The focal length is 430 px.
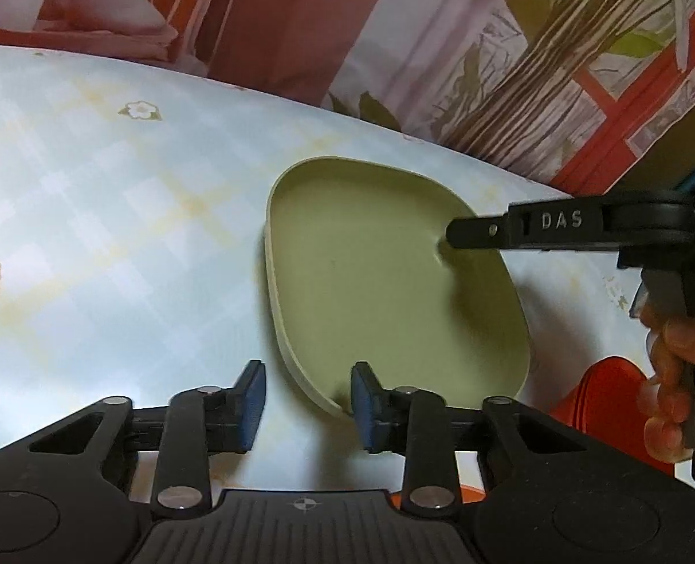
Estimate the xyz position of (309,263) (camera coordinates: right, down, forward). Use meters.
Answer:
(-0.018, -0.009, 0.203)

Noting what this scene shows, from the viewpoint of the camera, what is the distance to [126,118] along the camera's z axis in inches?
8.60

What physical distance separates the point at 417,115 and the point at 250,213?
255mm

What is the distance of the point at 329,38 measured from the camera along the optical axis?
0.326m

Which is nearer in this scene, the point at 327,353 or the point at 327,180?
the point at 327,353

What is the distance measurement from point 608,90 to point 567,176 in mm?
127

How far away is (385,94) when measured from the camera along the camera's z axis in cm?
38.1

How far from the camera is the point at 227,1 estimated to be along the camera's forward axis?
285 mm

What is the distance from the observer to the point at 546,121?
40.0cm

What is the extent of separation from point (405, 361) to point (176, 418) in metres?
0.135

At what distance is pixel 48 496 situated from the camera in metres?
0.050

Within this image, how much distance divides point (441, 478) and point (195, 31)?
372 millimetres

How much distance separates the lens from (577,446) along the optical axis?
72 mm

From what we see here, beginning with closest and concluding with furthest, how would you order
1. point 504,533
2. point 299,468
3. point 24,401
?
1. point 504,533
2. point 24,401
3. point 299,468

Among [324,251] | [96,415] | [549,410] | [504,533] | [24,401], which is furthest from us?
[549,410]

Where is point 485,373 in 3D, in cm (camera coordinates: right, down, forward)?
(7.1, 4.7, 21.0)

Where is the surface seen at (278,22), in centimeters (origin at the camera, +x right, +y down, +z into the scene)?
(-5.3, -21.8, 31.0)

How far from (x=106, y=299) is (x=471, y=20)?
350mm

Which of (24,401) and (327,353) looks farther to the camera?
(327,353)

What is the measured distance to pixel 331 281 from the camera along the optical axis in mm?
206

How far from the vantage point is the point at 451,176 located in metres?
0.337

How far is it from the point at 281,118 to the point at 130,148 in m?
0.111

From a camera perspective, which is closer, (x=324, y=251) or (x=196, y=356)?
(x=196, y=356)
